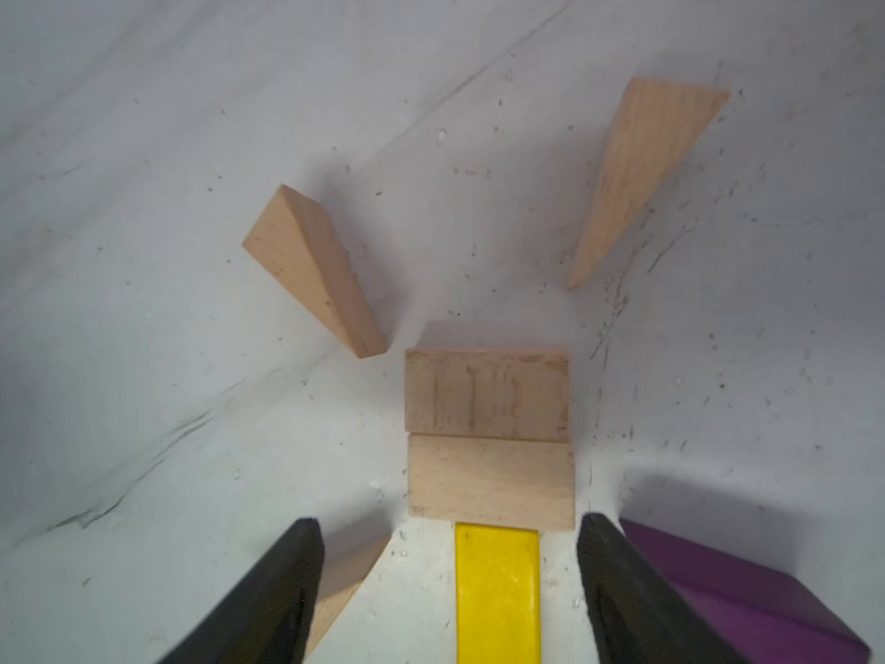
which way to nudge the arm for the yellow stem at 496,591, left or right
Right.

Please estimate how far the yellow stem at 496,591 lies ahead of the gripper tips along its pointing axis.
2.3 cm.

